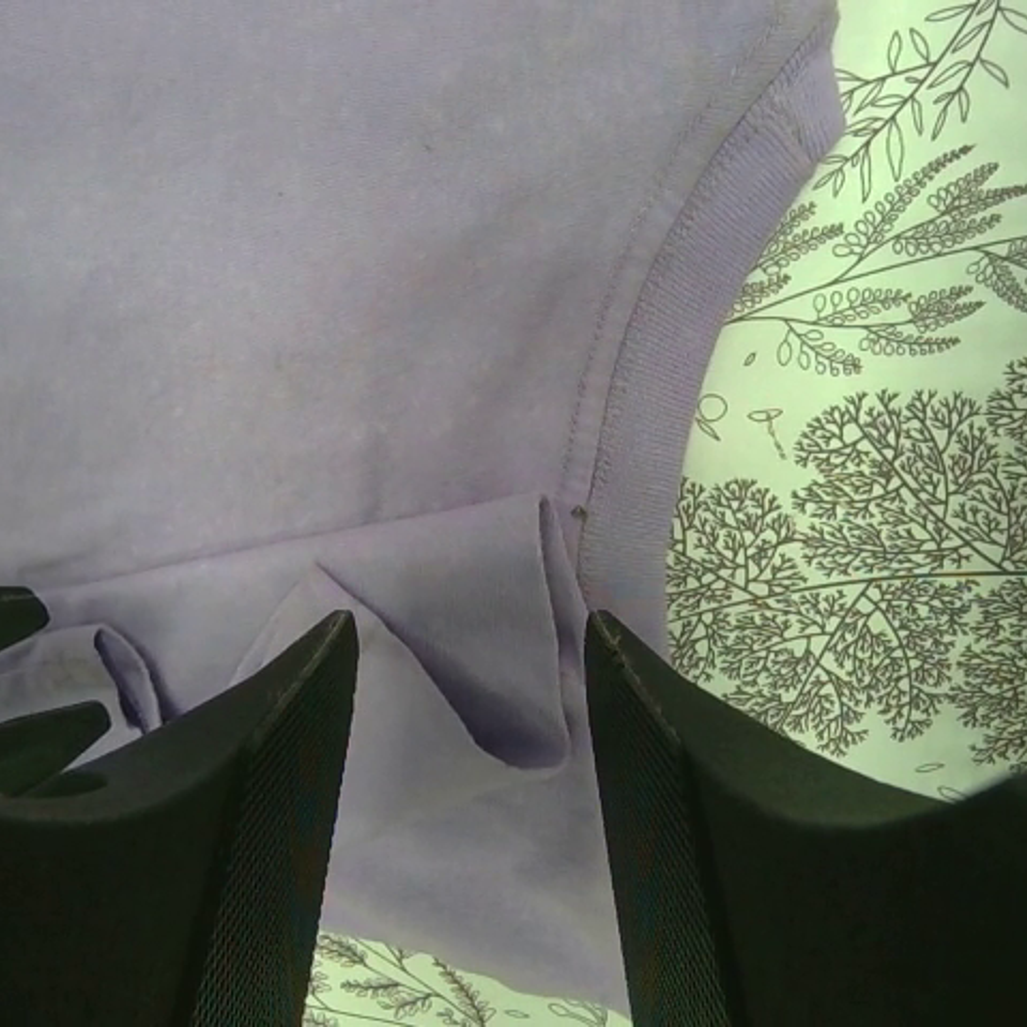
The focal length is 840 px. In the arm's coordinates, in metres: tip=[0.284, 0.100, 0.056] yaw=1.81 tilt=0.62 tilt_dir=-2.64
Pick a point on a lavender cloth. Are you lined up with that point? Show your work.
Lavender cloth: pixel (225, 322)
Where the gripper would land if lowered straight down: (497, 574)
Offset right in the image ≈ -0.064 m
Offset up in the image ≈ 0.052 m
Image right, in the arm's axes = (cos(yaw), sin(yaw)) = (cos(1.81), sin(1.81)) = (-0.237, 0.972)
Image up, in the arm's axes = (-sin(yaw), cos(yaw)) = (-0.972, -0.237)
Move = offset right * image right + offset up * image up = -0.064 * (-0.237, 0.972) + 0.052 * (-0.972, -0.237) = (-0.035, -0.075) m
Target = tip + move = (0.284, 0.100) + (-0.035, -0.075) = (0.249, 0.025) m
Length of the move = sqrt((-0.035)^2 + (-0.075)^2) = 0.083 m
Lined up (within 0.02 m)? 0.083 >= 0.02, so no
